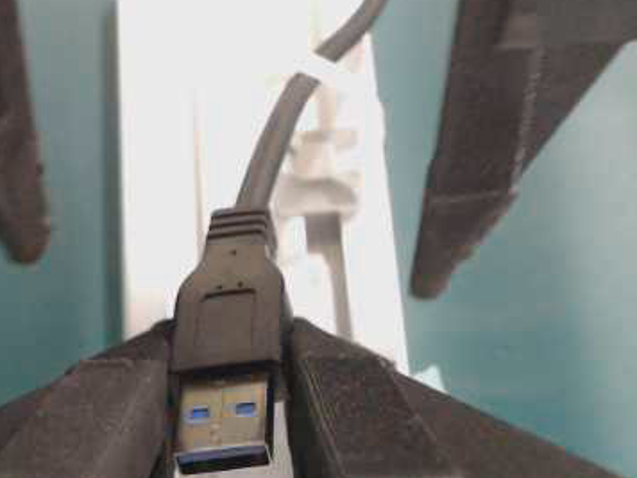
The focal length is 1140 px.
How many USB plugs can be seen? Just one.
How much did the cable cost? The photo can't tell me that.
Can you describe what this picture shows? Dark gripper fingers hold a cable's connector in front of a white object, with a blurry teal surface behind.
What is the Euclidean distance between the black USB plug at pixel 226,410 and the point at 566,426? It's about 12.8 centimeters.
Could you estimate how far the black USB plug at pixel 226,410 is from the camera? Depth: 14.7 centimeters.
Please tell me the depth of the point at 138,172 as seen from the camera. Estimated at 26.6 centimeters.
From where this photo was taken, how far away is the point at 147,308? It's about 25.2 centimeters away.
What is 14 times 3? It's 42.
